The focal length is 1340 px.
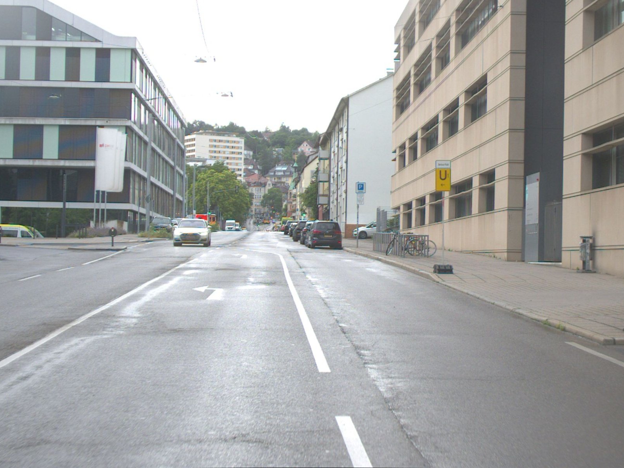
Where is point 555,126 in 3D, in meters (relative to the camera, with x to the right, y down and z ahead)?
(9.71, -4.24, 53.36)

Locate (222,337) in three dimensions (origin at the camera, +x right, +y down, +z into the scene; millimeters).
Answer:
(-1111, 1279, 16555)

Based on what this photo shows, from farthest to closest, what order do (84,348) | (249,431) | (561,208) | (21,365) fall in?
1. (561,208)
2. (84,348)
3. (21,365)
4. (249,431)

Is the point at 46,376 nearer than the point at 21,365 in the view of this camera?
Yes

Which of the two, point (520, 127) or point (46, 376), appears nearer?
point (46, 376)

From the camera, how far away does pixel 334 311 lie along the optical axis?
21.4 metres

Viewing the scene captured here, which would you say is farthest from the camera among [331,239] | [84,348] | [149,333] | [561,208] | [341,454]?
[331,239]

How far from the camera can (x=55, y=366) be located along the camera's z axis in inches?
526

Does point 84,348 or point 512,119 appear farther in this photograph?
point 512,119

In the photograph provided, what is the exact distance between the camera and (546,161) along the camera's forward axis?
175 feet

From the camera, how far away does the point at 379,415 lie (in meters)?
10.4

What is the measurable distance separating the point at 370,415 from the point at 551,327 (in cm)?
997

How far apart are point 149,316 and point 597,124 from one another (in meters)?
22.3

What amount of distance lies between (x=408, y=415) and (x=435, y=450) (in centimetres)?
149

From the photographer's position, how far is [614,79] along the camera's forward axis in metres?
37.0

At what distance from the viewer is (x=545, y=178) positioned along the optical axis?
4809 cm

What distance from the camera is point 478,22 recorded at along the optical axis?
209 ft

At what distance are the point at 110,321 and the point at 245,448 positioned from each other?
1031 centimetres

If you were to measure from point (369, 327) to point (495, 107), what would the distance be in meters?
46.1

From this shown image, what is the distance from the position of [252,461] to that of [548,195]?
40.6m

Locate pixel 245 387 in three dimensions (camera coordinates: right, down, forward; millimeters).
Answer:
(-593, 1353, 11881)

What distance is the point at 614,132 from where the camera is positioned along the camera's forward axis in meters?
39.0

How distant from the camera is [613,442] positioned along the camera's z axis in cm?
929
